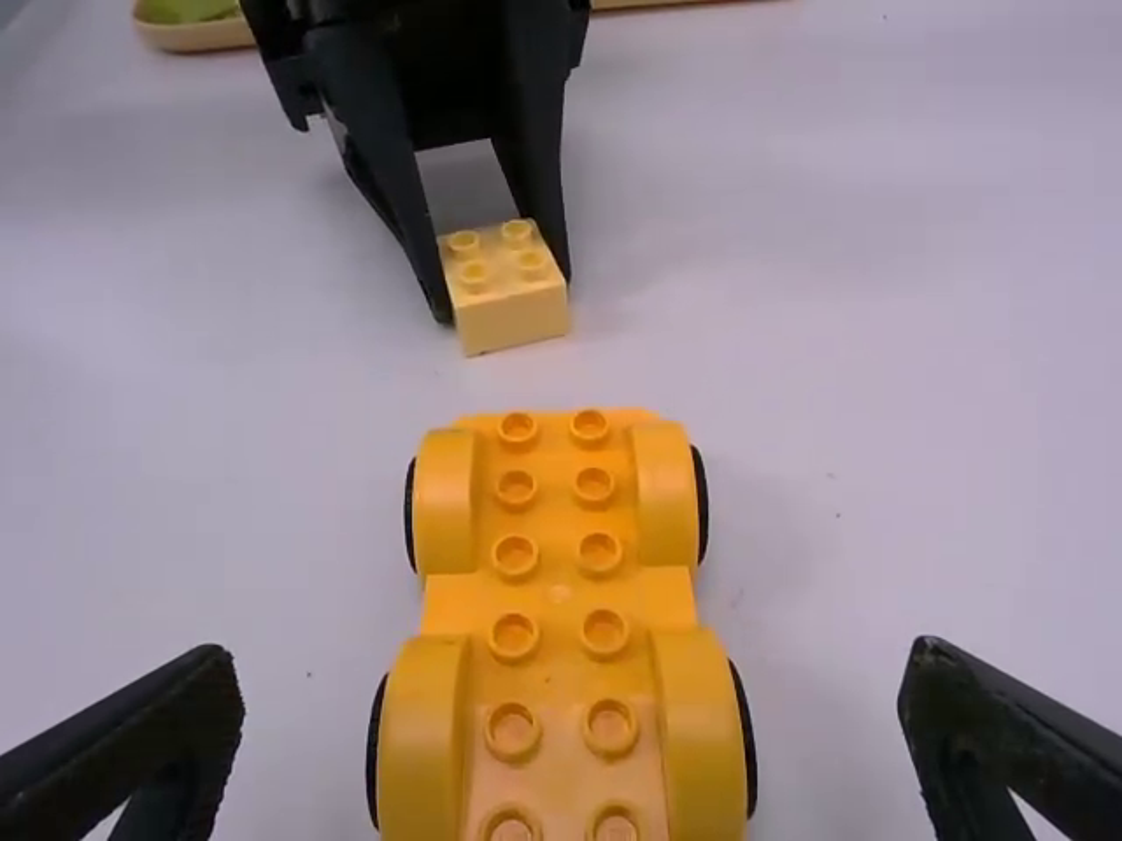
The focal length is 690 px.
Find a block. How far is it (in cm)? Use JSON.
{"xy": [509, 289], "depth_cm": 19.1}
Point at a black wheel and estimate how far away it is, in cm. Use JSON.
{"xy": [754, 771], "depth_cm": 11.0}
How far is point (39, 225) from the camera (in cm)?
25.7
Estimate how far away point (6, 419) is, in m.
0.19
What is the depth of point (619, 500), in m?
0.14
